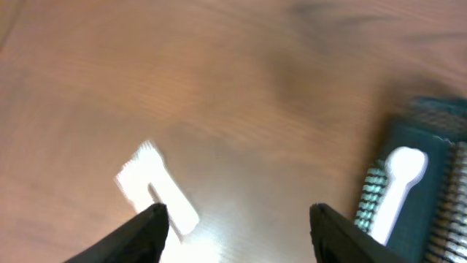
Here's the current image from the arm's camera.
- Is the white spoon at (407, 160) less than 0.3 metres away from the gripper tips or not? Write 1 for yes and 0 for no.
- 0
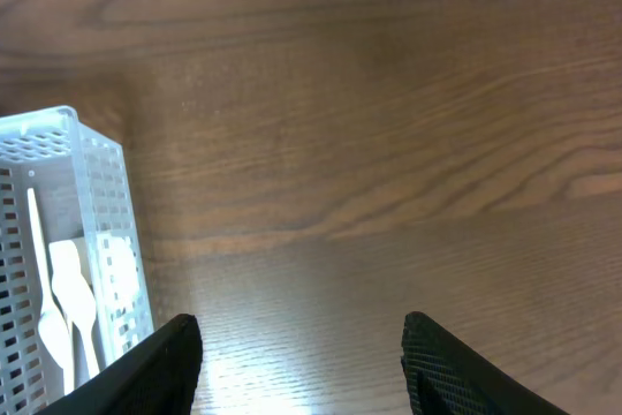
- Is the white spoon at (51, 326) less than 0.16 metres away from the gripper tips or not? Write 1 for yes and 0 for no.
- 0
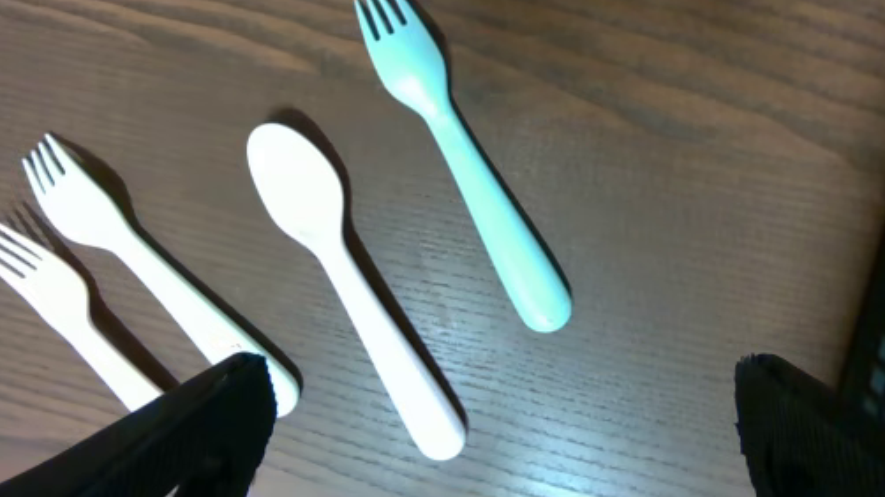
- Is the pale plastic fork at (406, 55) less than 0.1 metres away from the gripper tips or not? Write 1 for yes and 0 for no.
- 0
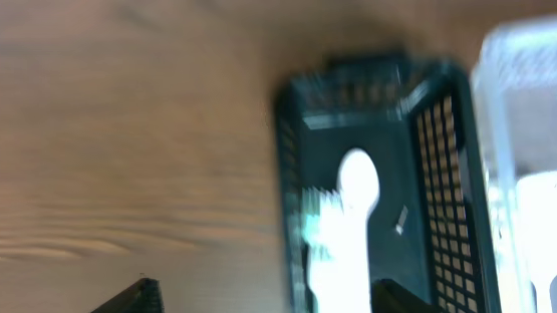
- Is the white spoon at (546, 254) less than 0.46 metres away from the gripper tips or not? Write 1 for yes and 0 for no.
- 1
